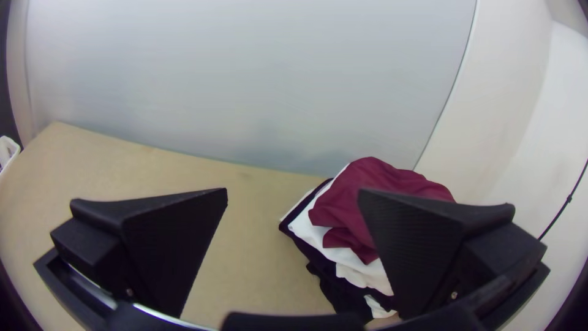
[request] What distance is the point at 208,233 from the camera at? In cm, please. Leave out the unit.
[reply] 8.2
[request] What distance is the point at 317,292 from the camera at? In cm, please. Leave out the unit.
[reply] 30.0
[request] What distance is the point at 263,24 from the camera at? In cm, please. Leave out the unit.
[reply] 43.2
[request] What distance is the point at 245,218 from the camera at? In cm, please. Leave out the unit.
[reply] 40.9
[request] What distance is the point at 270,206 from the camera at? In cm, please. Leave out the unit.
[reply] 45.5
